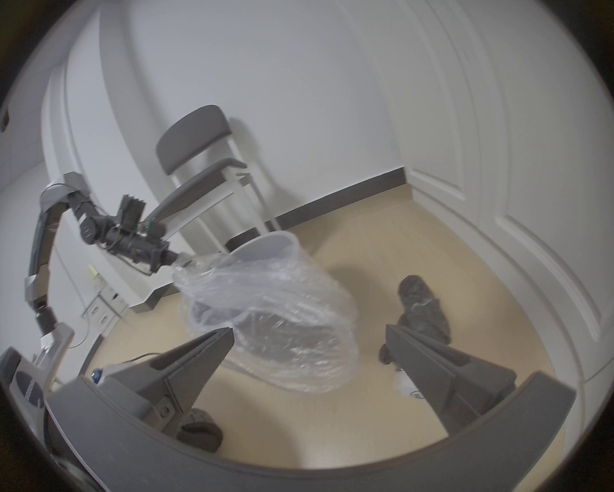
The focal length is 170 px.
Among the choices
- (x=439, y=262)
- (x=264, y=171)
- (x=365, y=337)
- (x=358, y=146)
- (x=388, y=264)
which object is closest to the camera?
(x=365, y=337)

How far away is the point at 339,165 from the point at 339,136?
14.1cm

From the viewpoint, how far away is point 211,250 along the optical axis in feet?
2.909

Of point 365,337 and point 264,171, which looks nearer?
point 365,337

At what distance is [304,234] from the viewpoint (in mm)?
843

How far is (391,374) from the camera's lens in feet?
0.756

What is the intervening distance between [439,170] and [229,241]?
3.665 ft

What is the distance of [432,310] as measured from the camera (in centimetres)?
16.5

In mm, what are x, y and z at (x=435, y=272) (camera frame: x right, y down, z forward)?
(326, 66, 351)

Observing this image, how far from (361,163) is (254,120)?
22.48 inches

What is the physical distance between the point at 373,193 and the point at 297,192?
42.3cm

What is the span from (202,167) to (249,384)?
1013 mm

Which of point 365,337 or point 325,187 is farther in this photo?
point 325,187

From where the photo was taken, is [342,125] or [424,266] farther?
[342,125]

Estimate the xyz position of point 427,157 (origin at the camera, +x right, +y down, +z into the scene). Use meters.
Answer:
(0.362, -0.267, 0.390)

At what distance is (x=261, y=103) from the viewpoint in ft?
2.012

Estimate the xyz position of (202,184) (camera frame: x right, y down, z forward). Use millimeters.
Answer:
(-280, -168, 384)

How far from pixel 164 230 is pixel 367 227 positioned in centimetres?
65.5

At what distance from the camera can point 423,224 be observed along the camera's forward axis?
50.5cm

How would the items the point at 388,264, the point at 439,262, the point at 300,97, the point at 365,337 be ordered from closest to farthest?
the point at 365,337 < the point at 439,262 < the point at 388,264 < the point at 300,97

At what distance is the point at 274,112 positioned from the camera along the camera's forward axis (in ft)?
2.104

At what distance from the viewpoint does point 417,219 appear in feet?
1.765

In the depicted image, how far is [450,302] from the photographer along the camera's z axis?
0.276 metres
